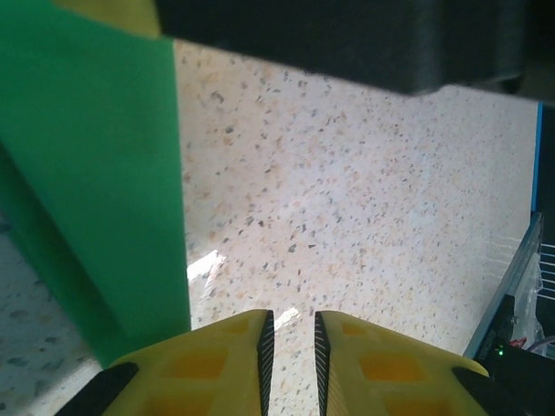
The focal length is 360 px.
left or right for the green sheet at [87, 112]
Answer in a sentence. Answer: Measured against the claw, the green sheet lies left.
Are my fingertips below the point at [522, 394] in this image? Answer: No.
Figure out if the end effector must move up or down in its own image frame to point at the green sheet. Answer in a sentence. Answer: To be aimed dead at the green sheet, I should move in my camera view up.
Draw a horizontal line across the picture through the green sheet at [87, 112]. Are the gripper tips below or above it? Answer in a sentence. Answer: The gripper tips appear below the green sheet at [87, 112] in the picture.
